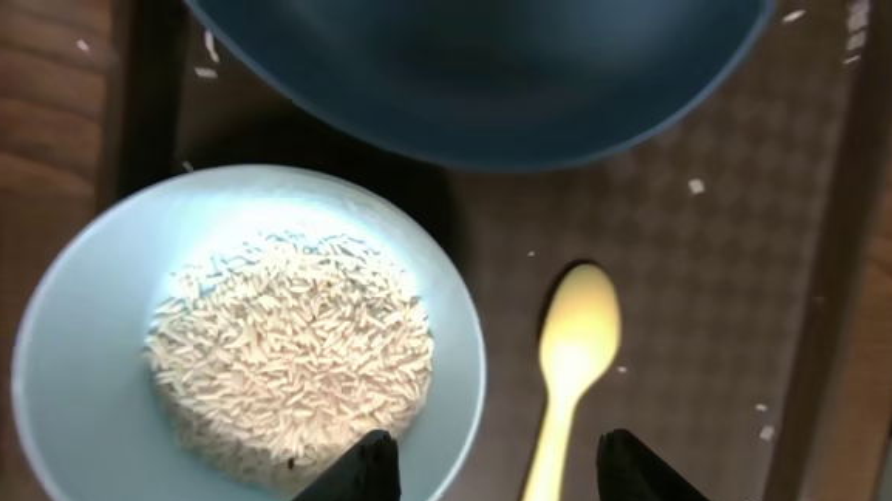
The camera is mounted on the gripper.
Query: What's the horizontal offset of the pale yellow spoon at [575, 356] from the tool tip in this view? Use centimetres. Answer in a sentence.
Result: The TCP must translate sideways to align with the pale yellow spoon at [575, 356], by 3 centimetres to the right.
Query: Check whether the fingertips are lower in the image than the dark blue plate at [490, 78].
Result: Yes.
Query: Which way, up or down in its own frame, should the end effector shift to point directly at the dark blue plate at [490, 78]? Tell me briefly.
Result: Move up.
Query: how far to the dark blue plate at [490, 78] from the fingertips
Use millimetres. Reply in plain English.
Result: Straight-line range from the fingertips to the dark blue plate at [490, 78]: 140 millimetres.
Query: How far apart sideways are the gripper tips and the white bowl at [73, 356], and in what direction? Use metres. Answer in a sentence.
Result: The lateral move that lines the hand up with the white bowl at [73, 356] is 0.11 metres to the left.
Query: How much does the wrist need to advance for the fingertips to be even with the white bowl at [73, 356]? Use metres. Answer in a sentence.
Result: The white bowl at [73, 356] lies ahead of the gripper tips, along the gripper axis, by 0.04 metres.
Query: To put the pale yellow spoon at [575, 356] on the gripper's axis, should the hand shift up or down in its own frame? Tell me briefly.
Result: Shift down.
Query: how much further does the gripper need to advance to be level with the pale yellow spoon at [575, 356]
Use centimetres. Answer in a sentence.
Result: The axial distance from the jaws to the pale yellow spoon at [575, 356] is 10 centimetres.
